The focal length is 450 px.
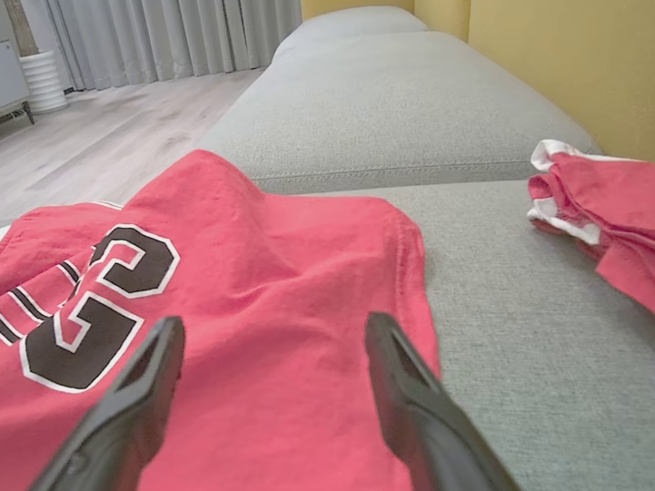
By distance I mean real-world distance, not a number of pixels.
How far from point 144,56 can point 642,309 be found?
152.10 inches

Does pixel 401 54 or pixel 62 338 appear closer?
pixel 62 338

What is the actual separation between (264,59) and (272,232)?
351.2cm

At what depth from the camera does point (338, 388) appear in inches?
6.78

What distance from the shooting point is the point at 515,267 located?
0.266 meters

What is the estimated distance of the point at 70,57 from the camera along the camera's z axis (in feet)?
11.289

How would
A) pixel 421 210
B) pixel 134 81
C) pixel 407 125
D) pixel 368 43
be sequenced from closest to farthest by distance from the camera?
pixel 421 210 → pixel 407 125 → pixel 368 43 → pixel 134 81

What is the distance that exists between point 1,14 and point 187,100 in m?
1.448

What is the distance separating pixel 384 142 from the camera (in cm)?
58.1

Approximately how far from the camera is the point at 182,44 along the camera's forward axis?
340.4 cm

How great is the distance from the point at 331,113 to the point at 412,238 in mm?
441

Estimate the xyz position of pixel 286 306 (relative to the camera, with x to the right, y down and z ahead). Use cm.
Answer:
(-1.8, 2.6, 19.0)

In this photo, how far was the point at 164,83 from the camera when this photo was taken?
337.8 cm

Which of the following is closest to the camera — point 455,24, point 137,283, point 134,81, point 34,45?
point 137,283

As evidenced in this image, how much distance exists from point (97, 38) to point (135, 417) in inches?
160.18

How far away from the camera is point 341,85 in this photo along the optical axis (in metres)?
0.786

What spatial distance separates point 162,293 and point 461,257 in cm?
17.3

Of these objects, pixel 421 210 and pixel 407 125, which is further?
pixel 407 125

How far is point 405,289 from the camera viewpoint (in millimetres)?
231

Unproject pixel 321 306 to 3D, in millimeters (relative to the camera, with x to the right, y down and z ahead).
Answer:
(-3, 27, 198)

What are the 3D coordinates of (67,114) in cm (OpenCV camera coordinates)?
(-165.0, -84.0, 275.2)

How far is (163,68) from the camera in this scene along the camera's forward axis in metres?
3.476

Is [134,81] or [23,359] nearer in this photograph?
[23,359]
